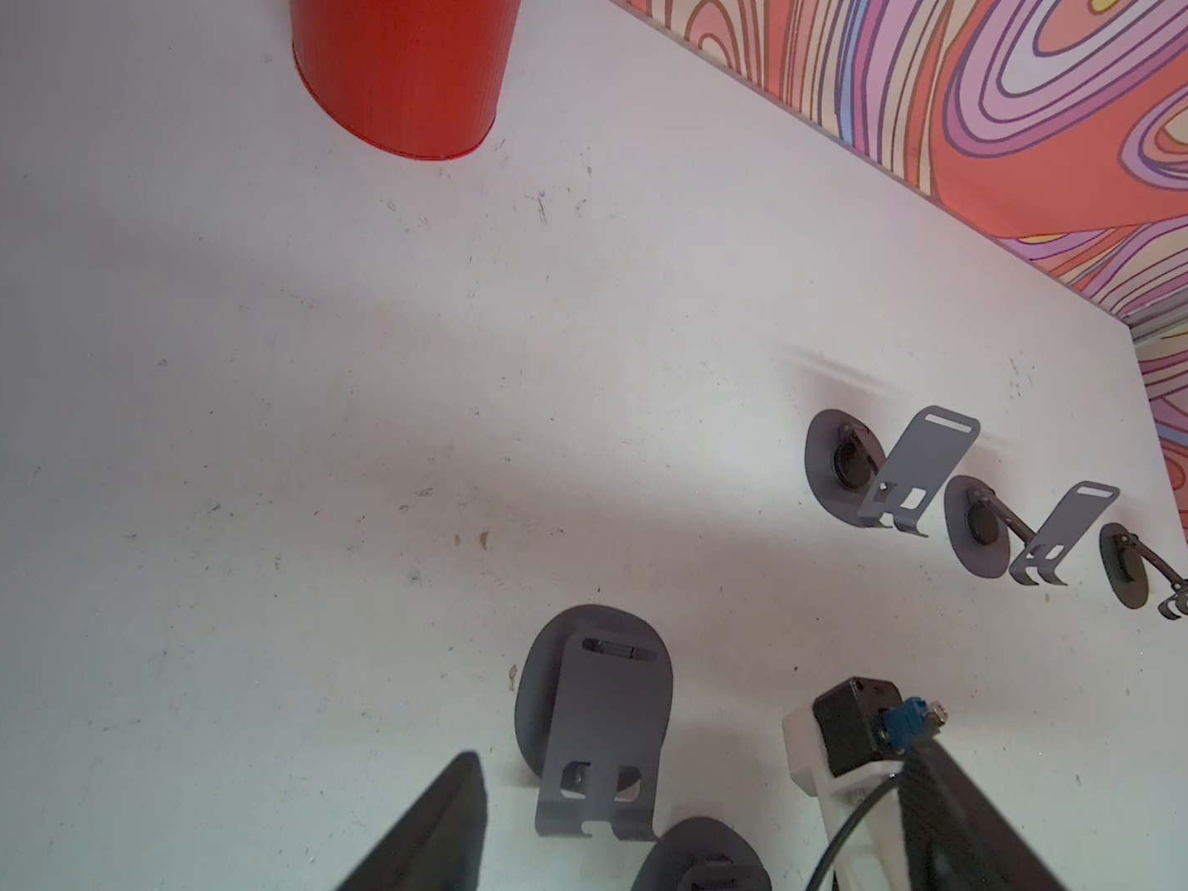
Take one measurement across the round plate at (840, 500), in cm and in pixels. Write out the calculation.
True span ≈ 7.4 cm
Edge pixels: (837, 518), (849, 416)
Span in pixels = √((849 - 837)² + (518 - 416)²) = 103 px
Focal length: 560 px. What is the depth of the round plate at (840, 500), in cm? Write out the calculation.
Depth = focal length × true span / span in pixels = 560 × 7.4 / 103 = 40.2 cm
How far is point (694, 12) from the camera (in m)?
0.482
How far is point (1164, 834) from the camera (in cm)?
48.5
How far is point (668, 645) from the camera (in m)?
0.310
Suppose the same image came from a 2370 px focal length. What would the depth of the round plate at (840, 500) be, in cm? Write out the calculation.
Depth = focal length × true span / span in pixels = 2370 × 7.4 / 103 = 170.3 cm
